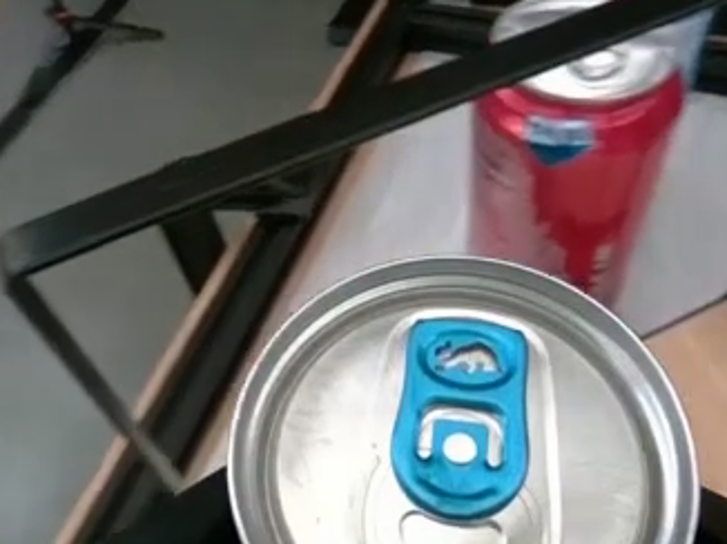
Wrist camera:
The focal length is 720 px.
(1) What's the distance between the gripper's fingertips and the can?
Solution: about 28 mm
